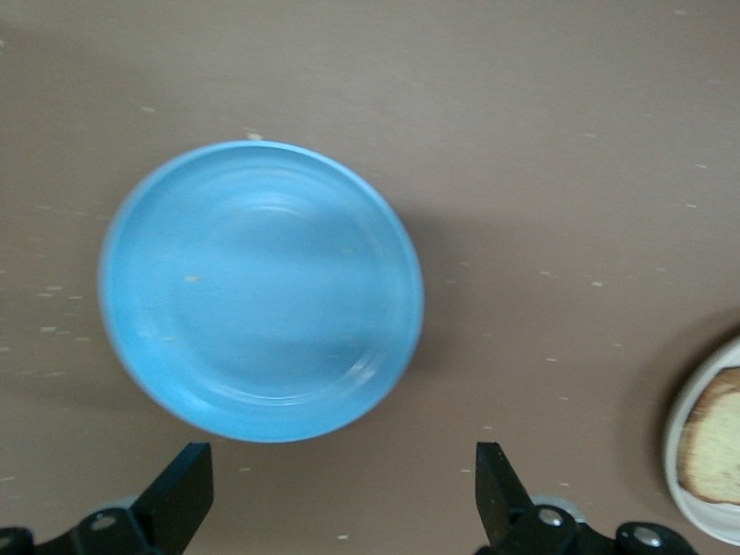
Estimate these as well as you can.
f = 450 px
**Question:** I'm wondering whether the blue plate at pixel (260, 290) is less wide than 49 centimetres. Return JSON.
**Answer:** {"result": true}

